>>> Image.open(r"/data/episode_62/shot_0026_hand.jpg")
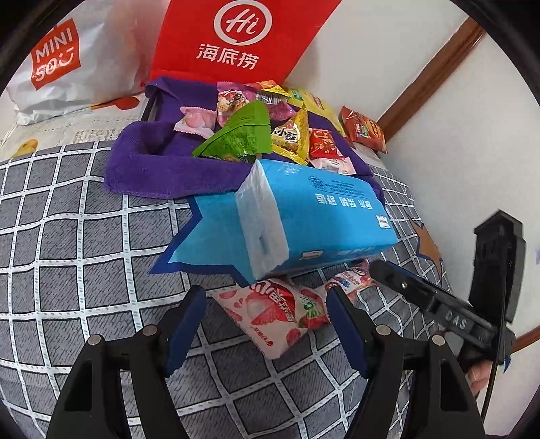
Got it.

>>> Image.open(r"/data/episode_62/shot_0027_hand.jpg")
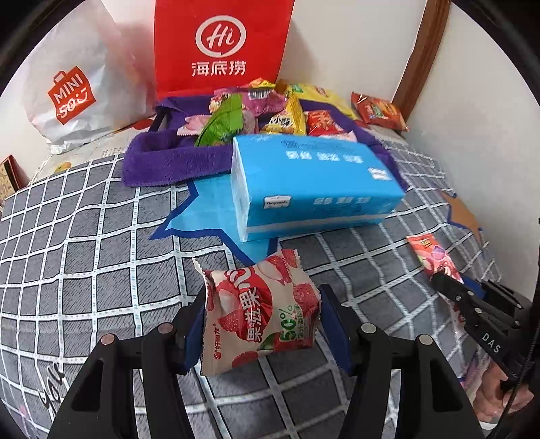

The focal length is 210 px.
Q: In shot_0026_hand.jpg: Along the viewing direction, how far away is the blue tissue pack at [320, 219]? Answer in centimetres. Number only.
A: 14.9
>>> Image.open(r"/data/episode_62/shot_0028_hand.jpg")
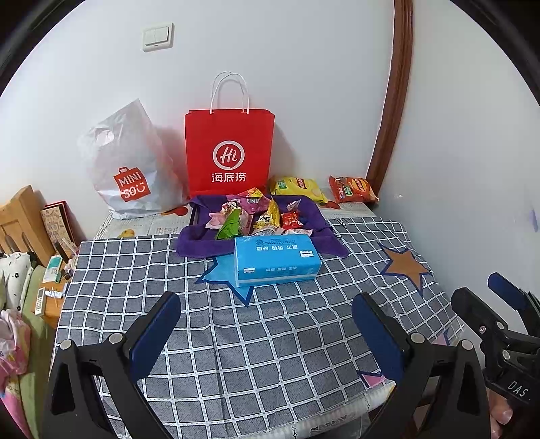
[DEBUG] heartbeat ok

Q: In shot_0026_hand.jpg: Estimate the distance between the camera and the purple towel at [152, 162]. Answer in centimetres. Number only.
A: 13.8
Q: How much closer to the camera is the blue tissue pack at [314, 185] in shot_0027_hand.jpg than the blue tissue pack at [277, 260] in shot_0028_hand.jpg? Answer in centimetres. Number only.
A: 22.0
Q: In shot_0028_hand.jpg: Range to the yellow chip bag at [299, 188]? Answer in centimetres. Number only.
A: 65.6
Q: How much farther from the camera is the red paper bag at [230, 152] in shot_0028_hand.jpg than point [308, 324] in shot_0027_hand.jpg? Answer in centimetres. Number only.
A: 41.5
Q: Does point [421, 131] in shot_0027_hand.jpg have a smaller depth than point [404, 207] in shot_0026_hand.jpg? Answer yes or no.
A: no
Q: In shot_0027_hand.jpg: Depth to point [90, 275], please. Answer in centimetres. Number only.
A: 13.2
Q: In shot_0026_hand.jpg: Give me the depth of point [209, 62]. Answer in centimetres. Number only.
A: 22.7
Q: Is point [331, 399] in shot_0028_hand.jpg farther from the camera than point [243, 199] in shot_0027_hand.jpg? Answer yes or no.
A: yes
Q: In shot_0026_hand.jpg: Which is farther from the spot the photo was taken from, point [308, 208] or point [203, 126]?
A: point [203, 126]
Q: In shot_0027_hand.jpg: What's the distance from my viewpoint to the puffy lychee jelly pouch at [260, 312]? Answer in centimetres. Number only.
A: 9.3
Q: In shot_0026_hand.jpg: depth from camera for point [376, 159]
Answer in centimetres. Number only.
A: 51.4
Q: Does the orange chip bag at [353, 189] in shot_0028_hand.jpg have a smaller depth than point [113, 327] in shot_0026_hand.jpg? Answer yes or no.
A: no
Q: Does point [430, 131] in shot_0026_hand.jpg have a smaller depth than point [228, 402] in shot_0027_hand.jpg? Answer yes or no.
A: no
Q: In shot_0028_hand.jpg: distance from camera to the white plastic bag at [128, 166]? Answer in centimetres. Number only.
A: 41.5
